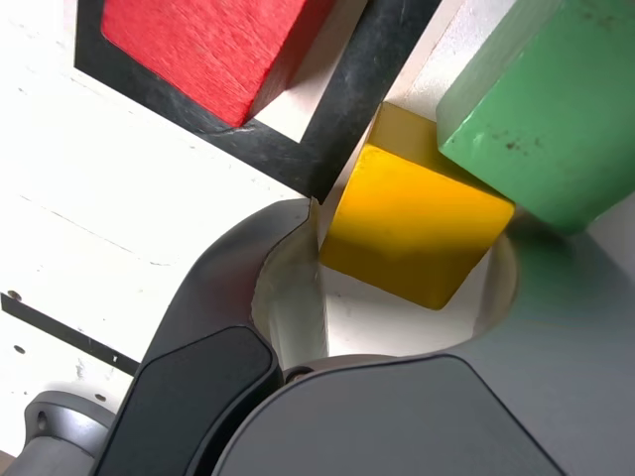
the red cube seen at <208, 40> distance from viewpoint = 9 cm.
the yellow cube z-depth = 10 cm.
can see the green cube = Yes.
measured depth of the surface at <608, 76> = 7 cm.
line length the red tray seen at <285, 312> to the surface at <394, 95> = Not visible.
